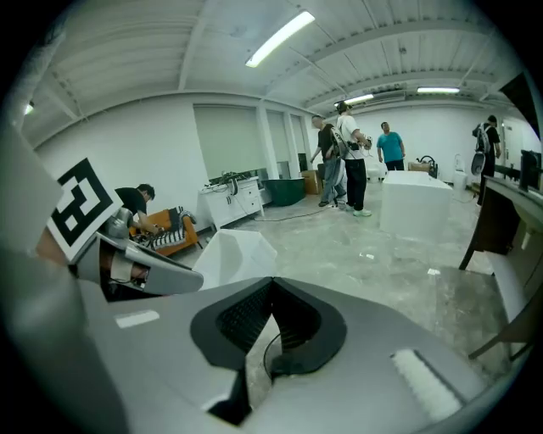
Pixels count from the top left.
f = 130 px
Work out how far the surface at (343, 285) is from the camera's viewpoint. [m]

0.780 m from the camera.

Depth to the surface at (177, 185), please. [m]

Roughly 1.823 m.

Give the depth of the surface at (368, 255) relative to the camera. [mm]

It's about 960 mm away.

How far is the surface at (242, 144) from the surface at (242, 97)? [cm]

Just about 111.3 cm.

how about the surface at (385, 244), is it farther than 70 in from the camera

No.

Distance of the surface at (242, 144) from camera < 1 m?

No.

